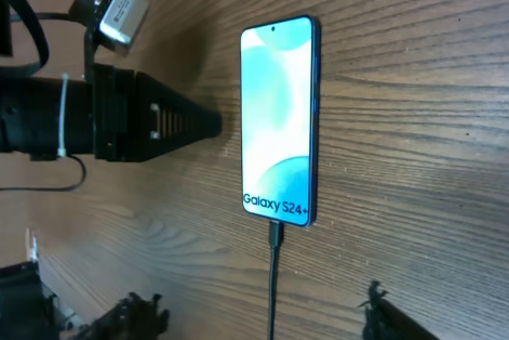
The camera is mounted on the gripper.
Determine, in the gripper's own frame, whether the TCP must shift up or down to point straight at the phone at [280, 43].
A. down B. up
B. up
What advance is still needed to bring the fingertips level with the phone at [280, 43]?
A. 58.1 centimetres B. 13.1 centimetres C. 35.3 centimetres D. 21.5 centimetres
D. 21.5 centimetres
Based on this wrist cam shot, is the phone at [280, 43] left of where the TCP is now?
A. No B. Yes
A. No
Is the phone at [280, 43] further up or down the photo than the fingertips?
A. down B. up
B. up
